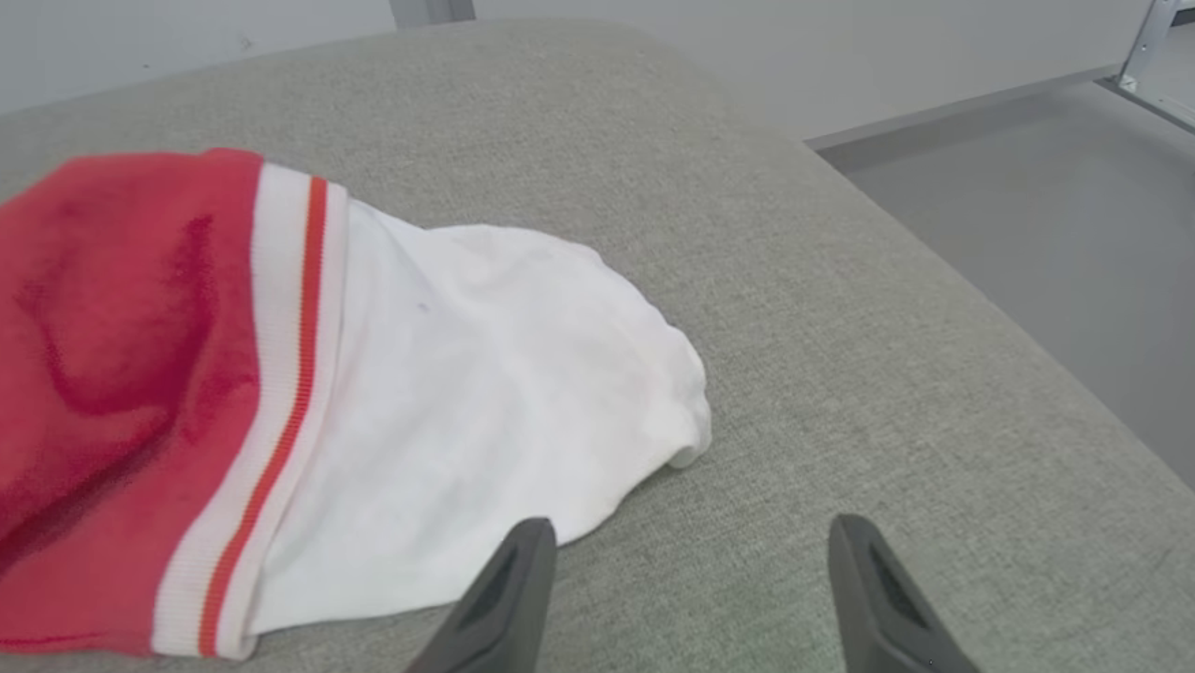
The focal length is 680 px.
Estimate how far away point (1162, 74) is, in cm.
113.2
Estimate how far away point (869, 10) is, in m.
0.759
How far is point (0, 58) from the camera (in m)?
0.386
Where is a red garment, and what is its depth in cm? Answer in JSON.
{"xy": [51, 442], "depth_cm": 12.6}
